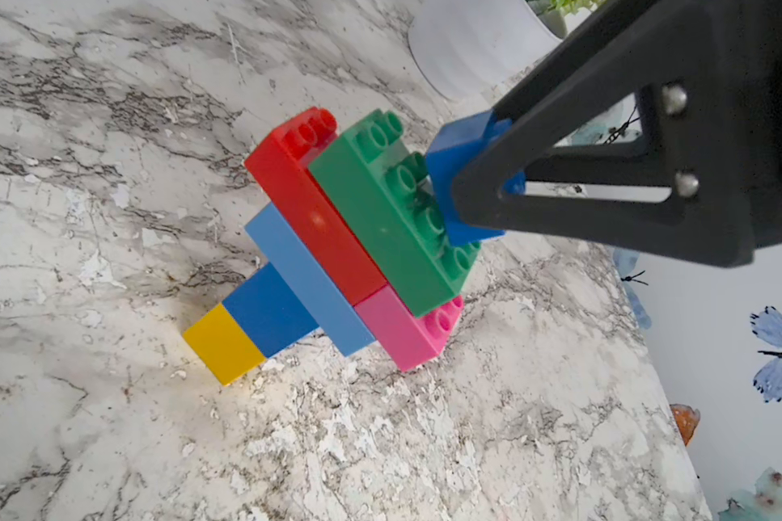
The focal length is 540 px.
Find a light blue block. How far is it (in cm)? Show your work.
Pixel: (286, 252)
Edges: (257, 215), (360, 348)
Span in the image = sqrt((360 - 257)^2 + (348 - 215)^2) = 168 px
Physical span ≈ 5.8 cm
Distance from the camera = focal length * physical span / span in the image = 540 * 5.8 / 168 = 18.6 cm
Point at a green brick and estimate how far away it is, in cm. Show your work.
Pixel: (367, 171)
Edges: (343, 130), (459, 292)
Span in the image = sqrt((459 - 343)^2 + (292 - 130)^2) = 199 px
Physical span ≈ 5.9 cm
Distance from the camera = focal length * physical span / span in the image = 540 * 5.9 / 199 = 16.0 cm
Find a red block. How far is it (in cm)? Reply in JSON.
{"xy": [286, 151], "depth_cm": 16.9}
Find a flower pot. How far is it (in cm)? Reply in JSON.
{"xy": [475, 37], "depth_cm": 50.1}
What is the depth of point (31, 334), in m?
0.22
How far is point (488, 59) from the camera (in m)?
0.51
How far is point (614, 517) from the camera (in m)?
0.48
